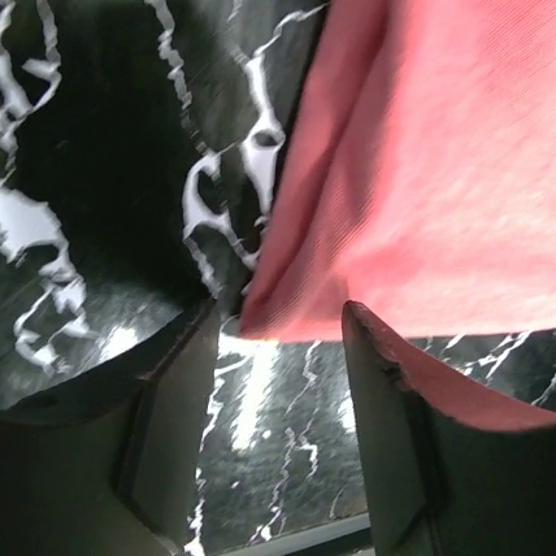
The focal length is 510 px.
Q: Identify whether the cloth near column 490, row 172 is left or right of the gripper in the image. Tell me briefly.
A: My answer: right.
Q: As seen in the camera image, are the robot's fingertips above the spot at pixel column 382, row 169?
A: No.
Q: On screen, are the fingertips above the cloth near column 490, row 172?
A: No.
